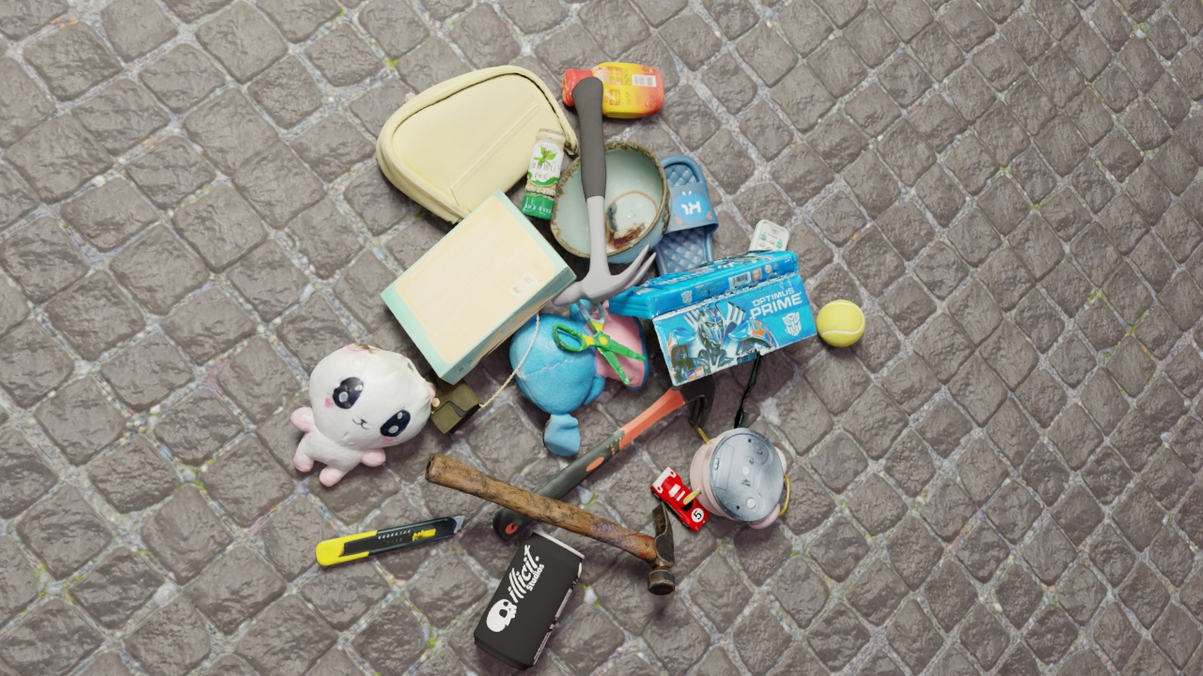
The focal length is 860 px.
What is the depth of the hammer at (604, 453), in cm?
107.2
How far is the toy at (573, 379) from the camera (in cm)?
107.5
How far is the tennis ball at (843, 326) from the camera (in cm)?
119.7
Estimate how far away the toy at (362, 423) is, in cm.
98.9
